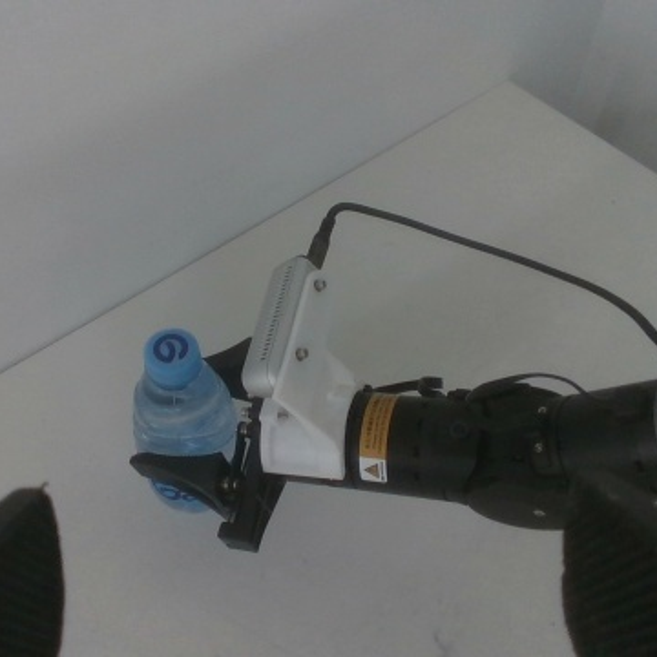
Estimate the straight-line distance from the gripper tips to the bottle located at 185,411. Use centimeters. 37.2cm.
